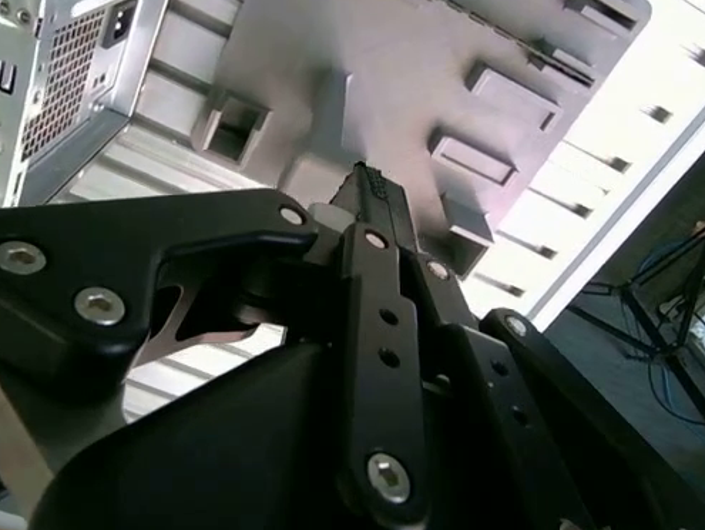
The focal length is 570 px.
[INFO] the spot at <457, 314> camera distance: 11.7 cm.
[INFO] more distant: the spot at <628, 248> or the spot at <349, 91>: The spot at <628, 248>.
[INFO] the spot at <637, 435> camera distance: 10.4 cm.
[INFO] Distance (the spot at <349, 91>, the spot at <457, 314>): 26.2 cm.
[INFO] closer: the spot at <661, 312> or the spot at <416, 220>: The spot at <416, 220>.
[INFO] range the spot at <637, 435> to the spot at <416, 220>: 30.4 cm.
